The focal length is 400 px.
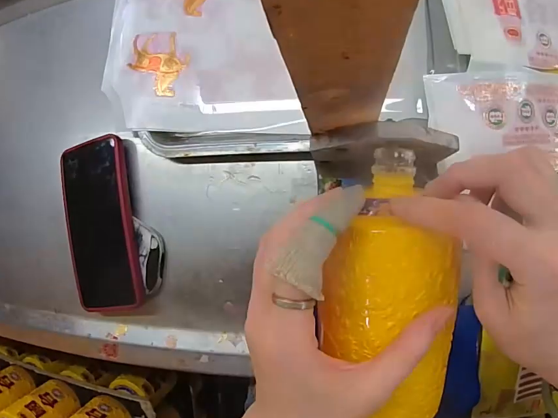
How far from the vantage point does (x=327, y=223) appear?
7.43 inches

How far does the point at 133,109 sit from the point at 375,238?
0.889ft

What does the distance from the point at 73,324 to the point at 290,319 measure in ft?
1.062

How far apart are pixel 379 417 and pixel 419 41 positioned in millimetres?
311

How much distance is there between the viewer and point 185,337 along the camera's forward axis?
366 mm

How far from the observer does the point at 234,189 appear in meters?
0.360

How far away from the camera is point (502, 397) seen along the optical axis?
12.30 inches

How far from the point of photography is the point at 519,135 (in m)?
0.304

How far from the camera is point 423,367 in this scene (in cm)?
21.5

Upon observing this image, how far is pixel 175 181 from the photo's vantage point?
37.4 cm

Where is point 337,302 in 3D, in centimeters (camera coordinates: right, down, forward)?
(3.3, 5.3, 22.0)

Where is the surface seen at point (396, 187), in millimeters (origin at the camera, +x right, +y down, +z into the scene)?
(69, -13, 230)

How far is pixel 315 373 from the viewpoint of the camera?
0.191 metres

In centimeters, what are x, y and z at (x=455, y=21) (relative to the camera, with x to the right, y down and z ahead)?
(15.6, -17.0, 30.8)

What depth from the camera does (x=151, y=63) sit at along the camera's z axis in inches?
13.82

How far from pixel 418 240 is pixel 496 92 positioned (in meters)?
0.198

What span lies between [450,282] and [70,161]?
0.363 metres
